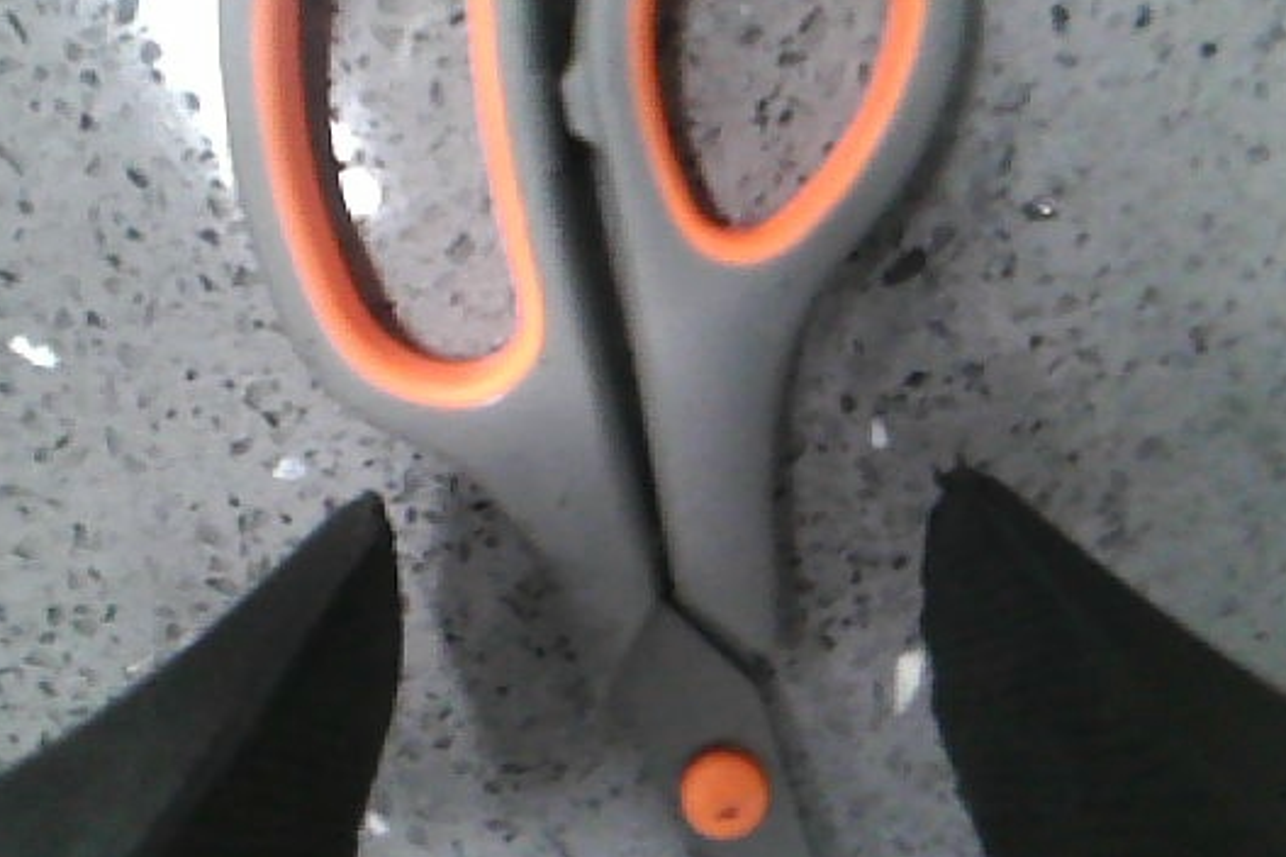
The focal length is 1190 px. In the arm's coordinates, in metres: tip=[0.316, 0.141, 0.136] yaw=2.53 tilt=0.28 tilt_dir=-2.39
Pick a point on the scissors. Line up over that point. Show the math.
Scissors: pixel (612, 230)
Spot straight below the gripper: (668, 530)
Gap right in the picture ≈ -0.005 m
Gap up in the picture ≈ 0.033 m
Picture right, in the arm's axes = (cos(yaw), sin(yaw)) = (cos(2.53), sin(2.53)) = (-0.819, 0.574)
Picture up, in the arm's axes = (-sin(yaw), cos(yaw)) = (-0.574, -0.819)
Move = gap right * picture right + gap up * picture up = -0.005 * (-0.819, 0.574) + 0.033 * (-0.574, -0.819) = (-0.015, -0.030) m
Target = tip + move = (0.316, 0.141) + (-0.015, -0.030) = (0.301, 0.111) m
Length of the move = sqrt((-0.015)^2 + (-0.030)^2) = 0.034 m
Lined up to begin with (within 0.02 m)? 0.034 >= 0.02, so no
